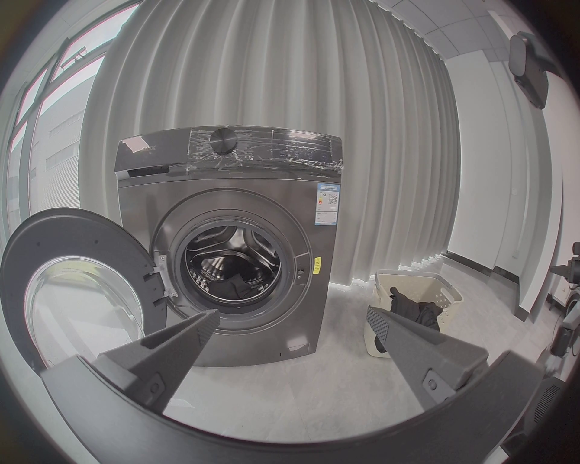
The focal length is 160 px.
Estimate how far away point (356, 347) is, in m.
0.619
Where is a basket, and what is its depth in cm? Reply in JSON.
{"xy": [427, 287], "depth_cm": 62.5}
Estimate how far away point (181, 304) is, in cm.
38.9
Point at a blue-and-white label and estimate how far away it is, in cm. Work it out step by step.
Position in the image: (329, 192)
Endpoints: (325, 225), (328, 183)
Size in pixels = sqrt((328 - 325)**2 + (225 - 183)**2) = 42 px
Physical size ~ 11.1 cm
Distance from the camera = focal length * physical size / size in pixels = 160 * 11.1 / 42 = 42.3 cm
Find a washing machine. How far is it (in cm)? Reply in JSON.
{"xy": [230, 213], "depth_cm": 35.9}
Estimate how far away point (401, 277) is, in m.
0.658
